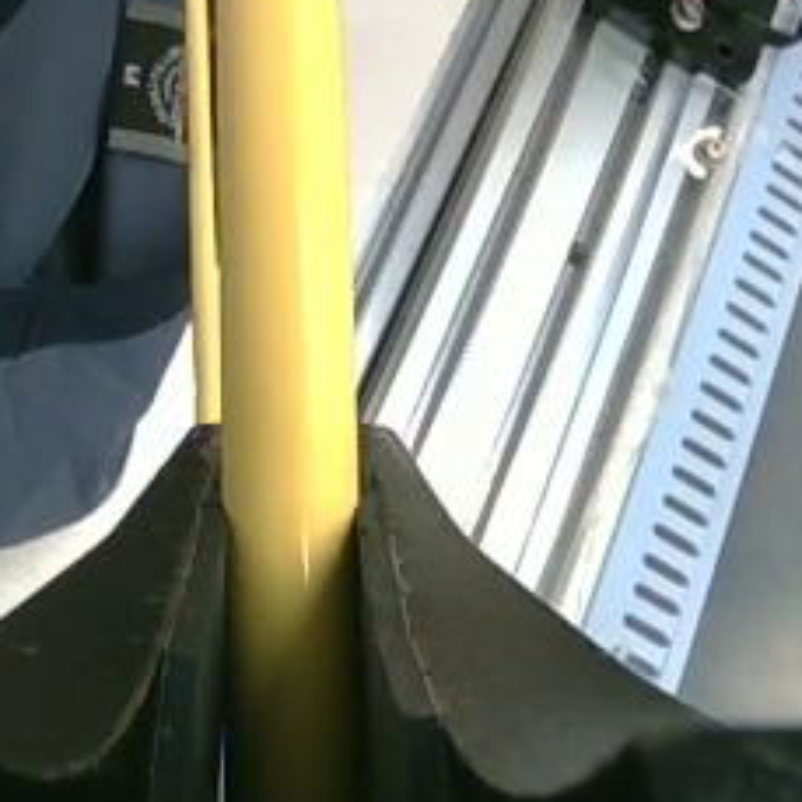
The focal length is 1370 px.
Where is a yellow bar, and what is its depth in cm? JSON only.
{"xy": [285, 152], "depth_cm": 12.0}
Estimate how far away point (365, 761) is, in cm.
10.3
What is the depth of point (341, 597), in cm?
10.9
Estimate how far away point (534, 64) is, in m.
0.494
